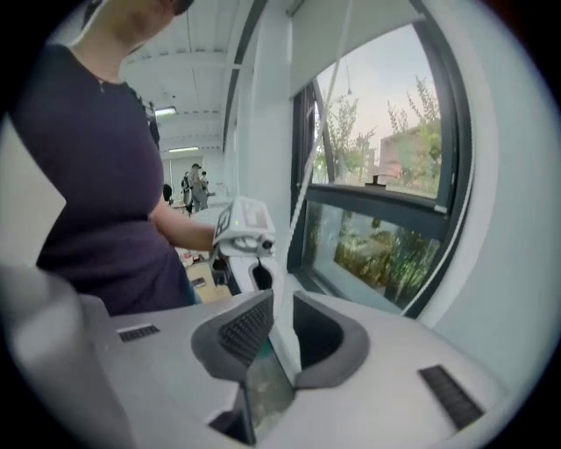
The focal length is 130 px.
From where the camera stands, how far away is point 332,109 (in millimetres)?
599

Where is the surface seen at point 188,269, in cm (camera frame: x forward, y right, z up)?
(80.5, -67.9, -31.1)

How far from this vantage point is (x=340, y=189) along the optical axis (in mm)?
510

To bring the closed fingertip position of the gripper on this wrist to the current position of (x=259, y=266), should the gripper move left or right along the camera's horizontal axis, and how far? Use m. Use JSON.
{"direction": "left", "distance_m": 0.032}

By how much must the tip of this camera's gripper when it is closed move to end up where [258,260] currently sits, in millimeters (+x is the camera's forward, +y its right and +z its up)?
(104, -33, -4)

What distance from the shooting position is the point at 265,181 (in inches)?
28.33

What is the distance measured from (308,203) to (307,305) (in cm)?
82.5

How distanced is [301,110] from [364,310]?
900 millimetres

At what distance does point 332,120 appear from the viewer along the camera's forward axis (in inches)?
25.05

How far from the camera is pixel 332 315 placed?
0.216ft

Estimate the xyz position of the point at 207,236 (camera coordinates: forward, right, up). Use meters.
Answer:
(0.269, -0.167, -0.022)

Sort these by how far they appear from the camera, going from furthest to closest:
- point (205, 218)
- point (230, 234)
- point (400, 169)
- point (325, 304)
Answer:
point (205, 218) > point (400, 169) > point (230, 234) > point (325, 304)

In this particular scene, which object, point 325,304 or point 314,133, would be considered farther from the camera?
point 314,133

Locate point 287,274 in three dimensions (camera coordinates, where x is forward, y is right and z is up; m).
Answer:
(0.994, 0.034, -0.378)

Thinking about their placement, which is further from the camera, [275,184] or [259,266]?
[275,184]

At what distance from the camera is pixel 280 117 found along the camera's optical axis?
0.626m

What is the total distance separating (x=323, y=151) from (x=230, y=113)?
2.914m

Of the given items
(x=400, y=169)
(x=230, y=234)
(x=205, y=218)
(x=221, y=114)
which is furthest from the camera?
(x=221, y=114)

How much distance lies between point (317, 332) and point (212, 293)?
2.479ft

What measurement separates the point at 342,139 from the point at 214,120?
3485 mm

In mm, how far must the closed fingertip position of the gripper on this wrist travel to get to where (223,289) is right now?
714

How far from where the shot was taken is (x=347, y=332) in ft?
0.164

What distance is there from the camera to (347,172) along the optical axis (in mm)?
692

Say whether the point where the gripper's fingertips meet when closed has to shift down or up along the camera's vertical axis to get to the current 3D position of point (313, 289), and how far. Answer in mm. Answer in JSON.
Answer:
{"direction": "down", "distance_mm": 363}

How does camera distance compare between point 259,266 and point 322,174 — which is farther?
point 322,174

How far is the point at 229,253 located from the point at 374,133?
747 millimetres

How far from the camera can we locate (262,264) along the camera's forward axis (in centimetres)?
20.9
